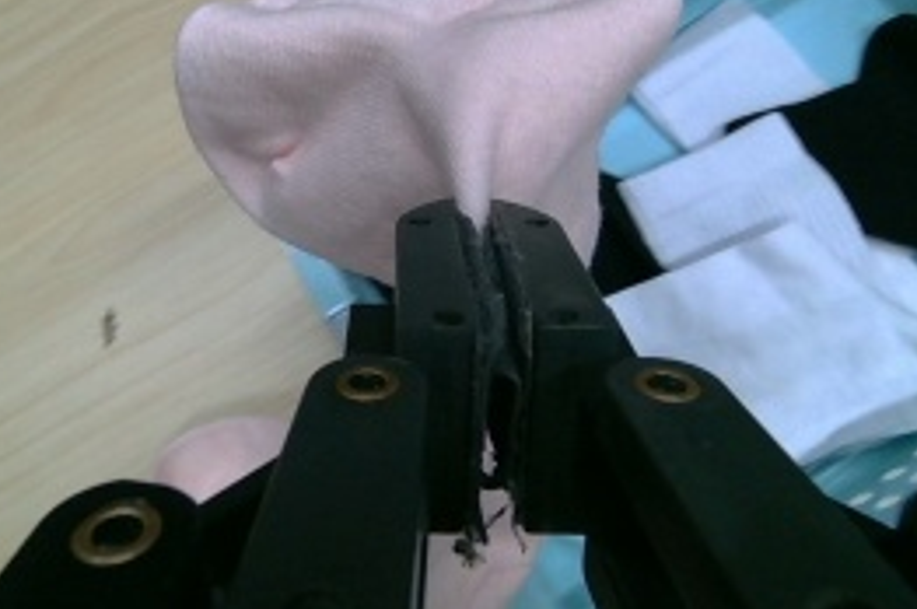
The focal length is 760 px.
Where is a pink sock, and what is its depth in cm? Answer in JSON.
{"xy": [425, 71], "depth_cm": 12.6}
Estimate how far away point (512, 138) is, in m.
0.13
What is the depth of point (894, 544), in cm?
6.0
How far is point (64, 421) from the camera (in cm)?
30.1
